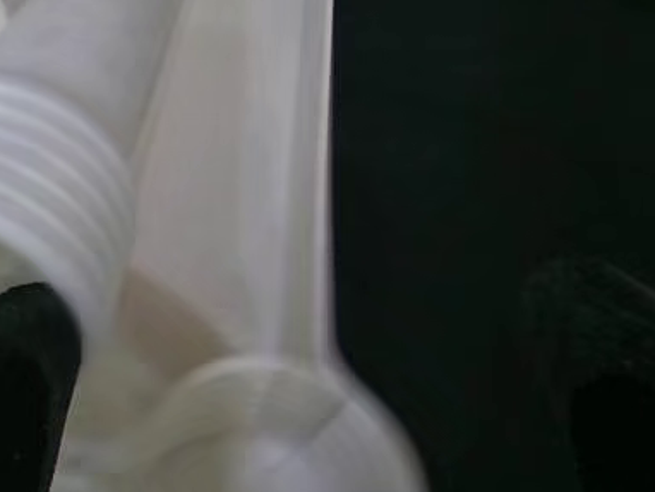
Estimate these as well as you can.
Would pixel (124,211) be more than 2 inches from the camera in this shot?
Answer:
Yes.
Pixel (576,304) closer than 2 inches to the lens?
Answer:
No.
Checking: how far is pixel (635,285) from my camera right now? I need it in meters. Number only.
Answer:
0.086
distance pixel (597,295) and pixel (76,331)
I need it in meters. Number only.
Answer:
0.063
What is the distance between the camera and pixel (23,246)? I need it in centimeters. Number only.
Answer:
8.3
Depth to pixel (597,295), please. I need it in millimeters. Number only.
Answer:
86
